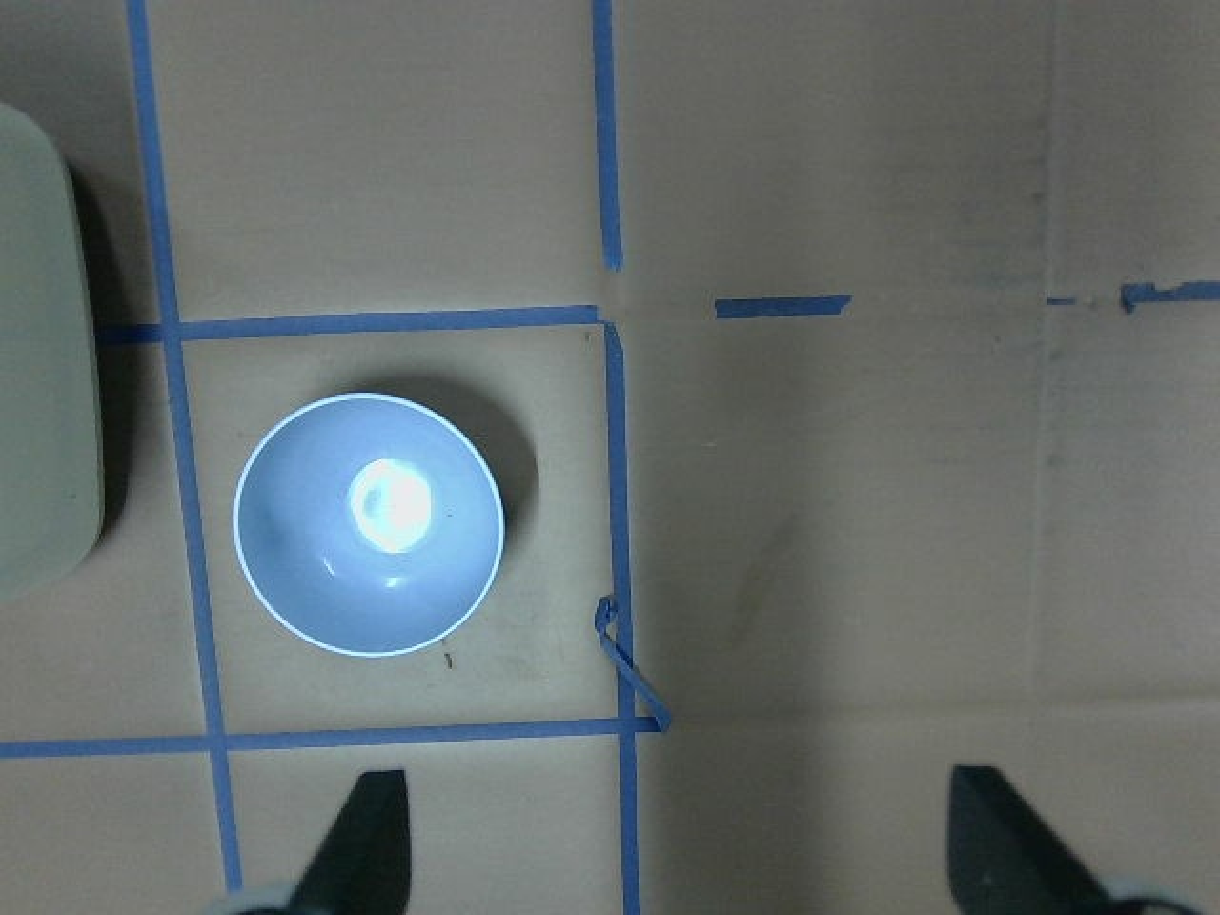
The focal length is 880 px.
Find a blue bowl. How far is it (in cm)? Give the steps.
Pixel: (366, 525)
Endpoints: (272, 428), (463, 620)
Size in the image = sqrt((463 - 272)^2 + (620 - 428)^2) = 271 px
Actual size ≈ 13.9 cm
Distance from the camera = focal length * actual size / size in the image = 880 * 13.9 / 271 = 45.1 cm
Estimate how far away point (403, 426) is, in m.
0.47
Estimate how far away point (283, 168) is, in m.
0.47
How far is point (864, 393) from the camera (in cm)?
48.9
